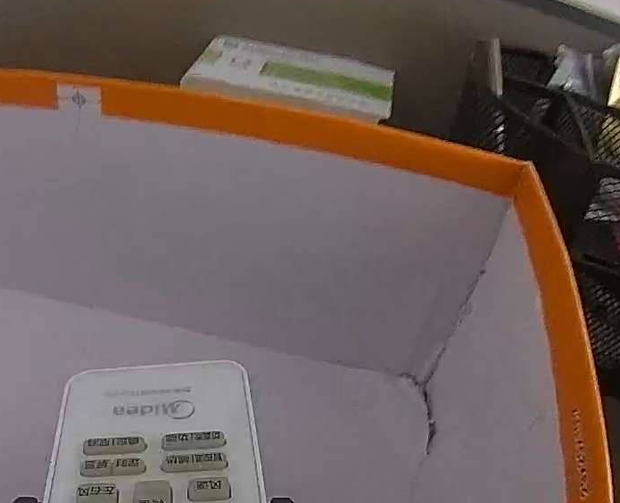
Compare the depth of pixel (60, 85) and pixel (377, 116); which is closer to the camera? -> pixel (60, 85)
Based on this photo, what's the distance between pixel (331, 342) and pixel (502, 100)? -> 0.117 metres
Give me the direct distance from pixel (255, 399) to pixel (3, 110). -> 0.137 metres
How far away does pixel (331, 342) sit from the point where this was shot? -> 0.251 metres
distance camera pixel (502, 100) -> 0.252 metres
Pixel (376, 456) — depth? -> 0.231 metres
